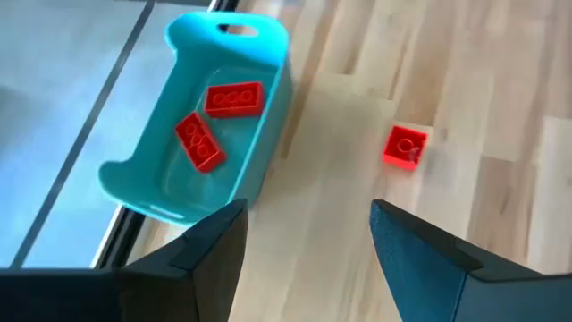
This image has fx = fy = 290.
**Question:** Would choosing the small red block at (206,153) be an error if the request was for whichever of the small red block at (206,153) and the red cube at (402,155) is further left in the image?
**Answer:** no

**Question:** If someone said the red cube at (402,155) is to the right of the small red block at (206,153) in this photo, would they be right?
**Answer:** yes

